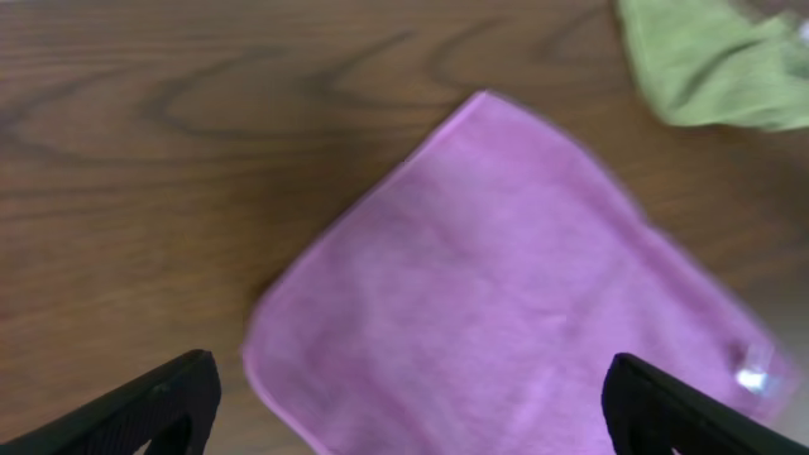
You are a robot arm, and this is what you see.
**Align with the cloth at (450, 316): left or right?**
My answer: right.

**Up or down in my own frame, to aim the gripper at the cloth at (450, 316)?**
Go down.

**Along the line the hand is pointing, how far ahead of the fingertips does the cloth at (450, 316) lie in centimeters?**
14.1cm more.

